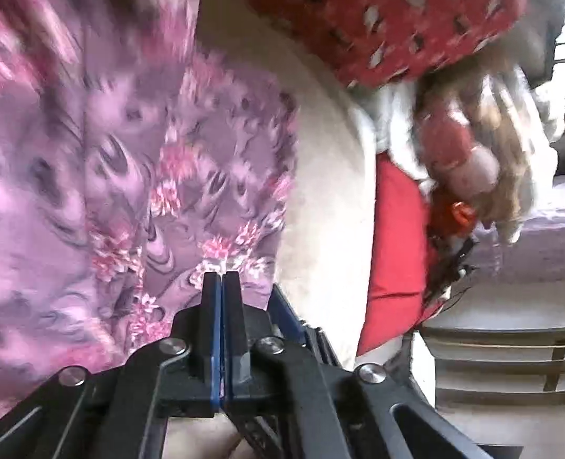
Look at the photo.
The camera's distance to the surface at [471, 212] is greater than its distance to the surface at [317, 305] by 0.520m.
The distance of the surface at [261, 368] from the surface at [317, 305] is about 0.205m.
The image puts the surface at [224, 264] at a depth of 0.200m.
The surface at [484, 103] sits 0.609m from the camera.
The real-world distance between the surface at [471, 212] and the surface at [224, 264] is approximately 0.828m.
